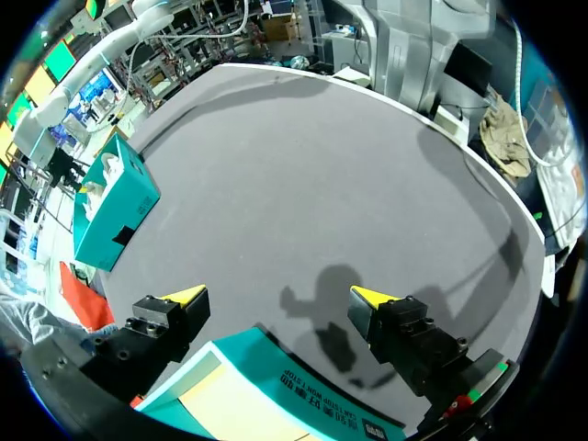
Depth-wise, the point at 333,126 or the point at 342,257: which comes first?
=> the point at 342,257
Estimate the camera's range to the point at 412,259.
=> roughly 10.9 inches
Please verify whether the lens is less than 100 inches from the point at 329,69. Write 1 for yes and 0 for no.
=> 1
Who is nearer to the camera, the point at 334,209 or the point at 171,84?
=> the point at 334,209
